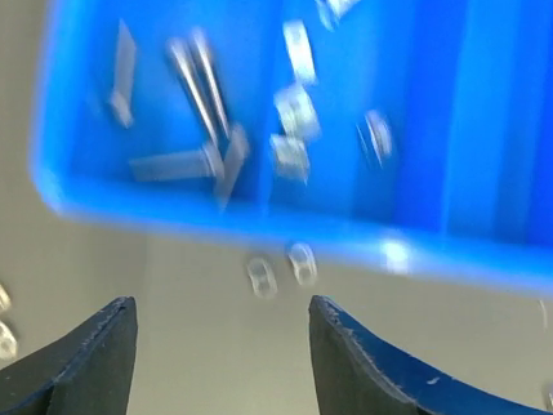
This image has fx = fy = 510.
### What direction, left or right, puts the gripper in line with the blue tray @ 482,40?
Right

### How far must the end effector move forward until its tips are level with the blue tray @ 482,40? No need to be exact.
19cm

